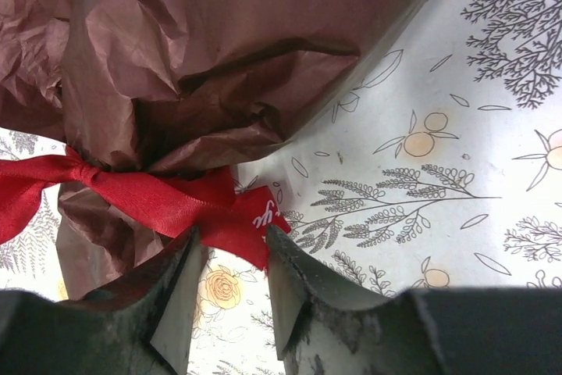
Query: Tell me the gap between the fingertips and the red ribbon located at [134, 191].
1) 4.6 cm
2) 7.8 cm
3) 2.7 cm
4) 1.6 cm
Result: 1
